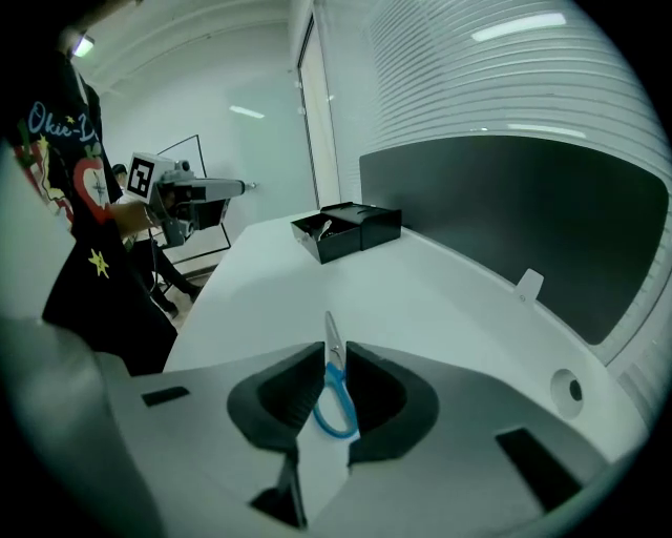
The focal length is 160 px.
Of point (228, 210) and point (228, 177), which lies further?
point (228, 210)

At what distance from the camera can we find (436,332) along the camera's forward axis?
17.6cm

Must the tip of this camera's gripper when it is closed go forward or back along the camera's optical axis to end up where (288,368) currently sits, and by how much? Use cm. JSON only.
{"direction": "back", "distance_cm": 4.0}

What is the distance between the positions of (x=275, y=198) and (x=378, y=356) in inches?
81.49

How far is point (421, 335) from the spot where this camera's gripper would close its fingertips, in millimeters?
141

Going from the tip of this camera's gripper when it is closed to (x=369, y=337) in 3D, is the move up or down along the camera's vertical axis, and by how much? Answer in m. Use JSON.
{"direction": "down", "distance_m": 0.038}

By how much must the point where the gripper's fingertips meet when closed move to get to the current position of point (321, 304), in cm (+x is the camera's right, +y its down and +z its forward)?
(-1.4, 0.8, 14.3)

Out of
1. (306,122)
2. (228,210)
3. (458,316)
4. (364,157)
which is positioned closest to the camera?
(458,316)

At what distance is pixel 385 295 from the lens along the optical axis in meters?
0.248

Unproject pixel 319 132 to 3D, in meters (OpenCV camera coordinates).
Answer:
(-0.170, -1.477, 1.449)

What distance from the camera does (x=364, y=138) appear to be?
0.547 m

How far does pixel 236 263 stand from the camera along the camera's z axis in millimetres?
417

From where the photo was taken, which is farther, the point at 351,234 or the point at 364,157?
the point at 364,157

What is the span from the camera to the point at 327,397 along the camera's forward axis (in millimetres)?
130

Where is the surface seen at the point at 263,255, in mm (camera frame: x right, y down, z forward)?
(-209, -29, 435)

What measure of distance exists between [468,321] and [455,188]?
257 millimetres

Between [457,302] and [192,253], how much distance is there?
2.600m

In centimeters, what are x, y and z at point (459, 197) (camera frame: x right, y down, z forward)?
(25.2, -14.0, 25.8)

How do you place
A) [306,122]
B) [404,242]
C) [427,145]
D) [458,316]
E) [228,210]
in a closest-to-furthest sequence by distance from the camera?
[458,316] → [427,145] → [404,242] → [306,122] → [228,210]

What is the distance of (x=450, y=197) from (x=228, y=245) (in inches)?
86.34

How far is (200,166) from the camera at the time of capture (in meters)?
1.184

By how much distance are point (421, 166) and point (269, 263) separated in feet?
1.487

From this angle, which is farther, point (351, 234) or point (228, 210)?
point (228, 210)

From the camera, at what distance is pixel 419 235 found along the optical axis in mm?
414

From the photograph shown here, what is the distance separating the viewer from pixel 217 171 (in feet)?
4.907

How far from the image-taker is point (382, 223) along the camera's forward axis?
0.384m

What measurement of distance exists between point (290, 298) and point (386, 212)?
0.306m
